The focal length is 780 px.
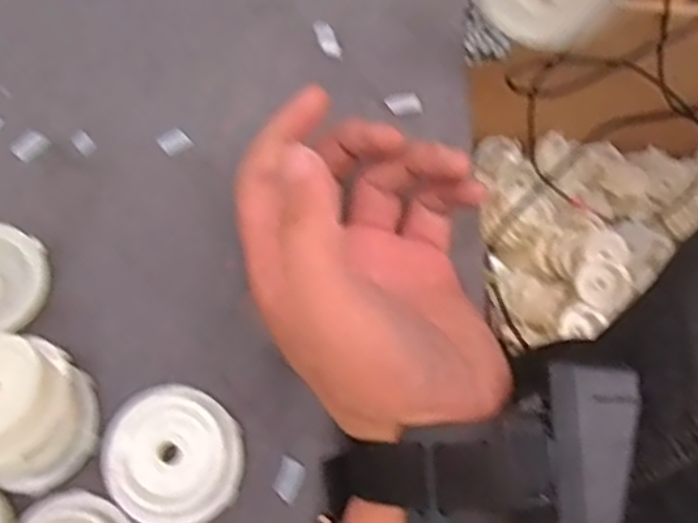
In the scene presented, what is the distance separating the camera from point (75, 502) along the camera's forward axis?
309mm

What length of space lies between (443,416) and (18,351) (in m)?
0.171

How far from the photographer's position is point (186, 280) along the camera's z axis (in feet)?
1.161

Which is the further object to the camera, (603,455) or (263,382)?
(263,382)

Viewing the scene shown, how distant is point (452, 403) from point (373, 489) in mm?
41

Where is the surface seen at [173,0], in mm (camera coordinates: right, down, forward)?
(-93, -139, 399)

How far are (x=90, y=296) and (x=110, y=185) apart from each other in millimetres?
56

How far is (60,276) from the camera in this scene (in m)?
0.344

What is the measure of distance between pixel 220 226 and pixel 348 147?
78 mm

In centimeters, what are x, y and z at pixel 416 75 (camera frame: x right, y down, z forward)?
(3.4, -9.5, 39.9)

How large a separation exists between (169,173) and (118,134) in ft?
0.110

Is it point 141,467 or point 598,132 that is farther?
point 598,132

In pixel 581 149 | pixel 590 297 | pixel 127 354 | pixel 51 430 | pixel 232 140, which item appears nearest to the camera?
pixel 51 430

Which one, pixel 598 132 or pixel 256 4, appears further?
pixel 598 132

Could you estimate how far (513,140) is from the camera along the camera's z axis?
1.044 m

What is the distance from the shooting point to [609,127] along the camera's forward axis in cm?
107.6

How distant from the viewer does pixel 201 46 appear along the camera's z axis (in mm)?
391

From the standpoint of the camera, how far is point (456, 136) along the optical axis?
392 mm

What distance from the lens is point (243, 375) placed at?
342 mm

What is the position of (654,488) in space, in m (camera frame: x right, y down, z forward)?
(0.142, 0.105, 0.397)

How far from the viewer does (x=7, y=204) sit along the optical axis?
1.153 feet

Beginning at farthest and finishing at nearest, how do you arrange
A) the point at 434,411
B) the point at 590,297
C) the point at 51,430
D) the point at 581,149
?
the point at 581,149 → the point at 590,297 → the point at 51,430 → the point at 434,411

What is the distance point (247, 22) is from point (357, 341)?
0.209 m
